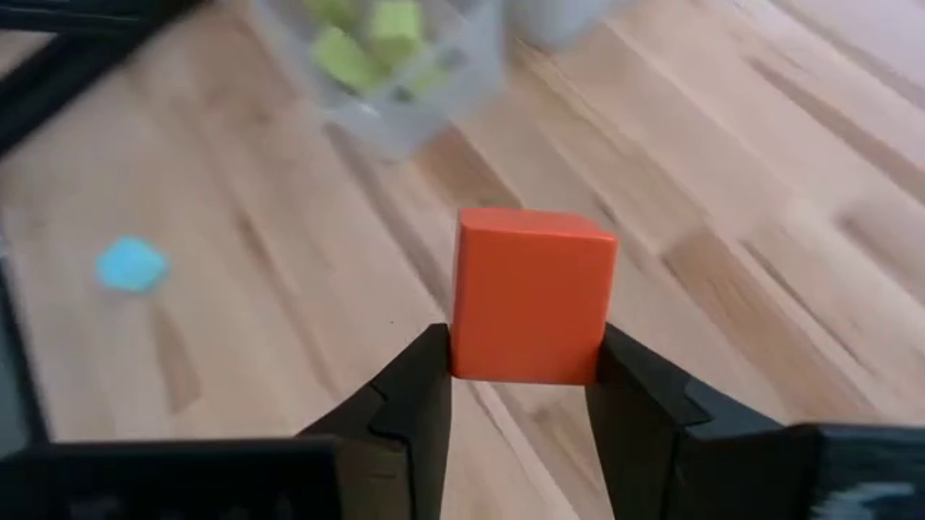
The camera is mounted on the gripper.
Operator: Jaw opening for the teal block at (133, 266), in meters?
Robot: 0.045 m.
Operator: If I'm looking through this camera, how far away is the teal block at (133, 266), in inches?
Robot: 14.7 in.
